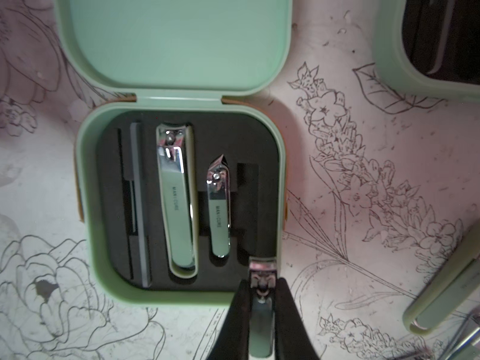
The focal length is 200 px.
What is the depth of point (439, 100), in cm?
12.0
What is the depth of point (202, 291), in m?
0.125
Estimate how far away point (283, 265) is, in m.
0.135
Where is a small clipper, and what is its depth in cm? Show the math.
Position in the image: (217, 175)
Edge pixels: (217, 158), (220, 257)
Span in pixels = sqrt((220 - 217)^2 + (257 - 158)^2) = 99 px
Real span: about 5.6 cm
Depth = focal length * real span / span in pixels = 200 * 5.6 / 99 = 11.3 cm
